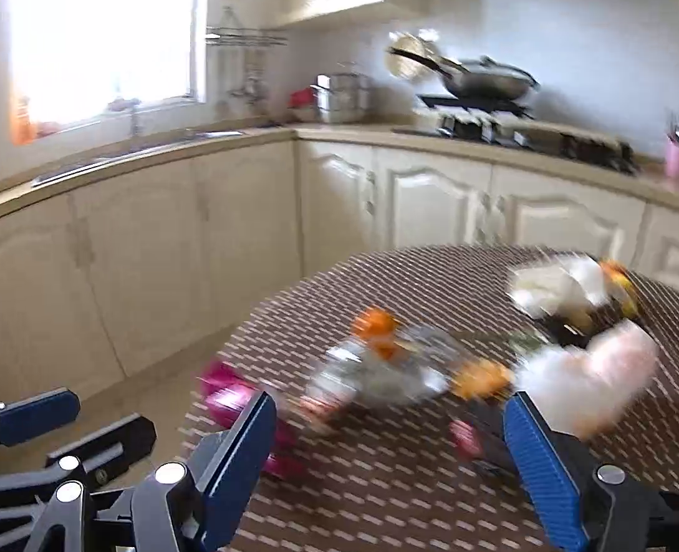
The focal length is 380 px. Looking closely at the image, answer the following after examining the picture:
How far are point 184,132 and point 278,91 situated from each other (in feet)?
1.849

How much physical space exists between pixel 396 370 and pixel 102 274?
112.5cm

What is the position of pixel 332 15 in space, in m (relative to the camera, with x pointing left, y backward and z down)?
(0.070, -1.461, -1.183)

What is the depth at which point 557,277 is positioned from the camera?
29.7 cm

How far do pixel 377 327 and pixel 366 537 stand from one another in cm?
14.5

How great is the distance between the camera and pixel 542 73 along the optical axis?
1148 millimetres

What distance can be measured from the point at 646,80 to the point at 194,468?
1.498m

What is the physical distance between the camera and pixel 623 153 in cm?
85.0

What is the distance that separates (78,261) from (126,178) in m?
0.286

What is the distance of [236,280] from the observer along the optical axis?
143.0 cm

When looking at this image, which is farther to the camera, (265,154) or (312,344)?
(265,154)

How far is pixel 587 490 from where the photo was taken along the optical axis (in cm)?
5.9

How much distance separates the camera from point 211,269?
1341 millimetres

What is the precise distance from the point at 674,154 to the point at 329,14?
1486 millimetres

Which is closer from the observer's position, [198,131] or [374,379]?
[374,379]

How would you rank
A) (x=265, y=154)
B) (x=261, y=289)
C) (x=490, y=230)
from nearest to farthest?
1. (x=490, y=230)
2. (x=265, y=154)
3. (x=261, y=289)

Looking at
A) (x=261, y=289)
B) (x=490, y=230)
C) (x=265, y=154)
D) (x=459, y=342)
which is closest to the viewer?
(x=459, y=342)

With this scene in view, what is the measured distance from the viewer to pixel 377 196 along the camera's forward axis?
1227 mm

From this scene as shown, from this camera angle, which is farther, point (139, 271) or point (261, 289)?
point (261, 289)

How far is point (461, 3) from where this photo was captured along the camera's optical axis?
4.150ft

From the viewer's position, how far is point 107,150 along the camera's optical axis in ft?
4.425

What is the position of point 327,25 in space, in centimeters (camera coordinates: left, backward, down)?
(10.2, -164.1, -125.9)

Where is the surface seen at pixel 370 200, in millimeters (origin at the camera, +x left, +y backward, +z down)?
(-98, -1252, -249)
